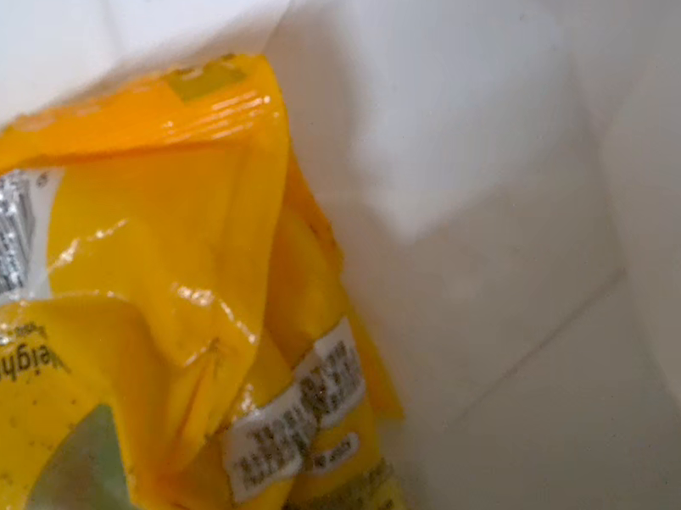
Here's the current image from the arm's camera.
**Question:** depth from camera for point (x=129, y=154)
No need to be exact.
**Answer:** 0.08m

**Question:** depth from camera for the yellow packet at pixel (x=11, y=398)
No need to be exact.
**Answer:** 0.08m

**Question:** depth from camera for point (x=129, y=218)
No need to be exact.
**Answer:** 0.08m

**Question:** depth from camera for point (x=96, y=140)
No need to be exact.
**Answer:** 0.08m

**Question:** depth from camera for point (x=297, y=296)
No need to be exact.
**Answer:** 0.09m

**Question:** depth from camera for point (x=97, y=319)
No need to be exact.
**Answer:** 0.08m

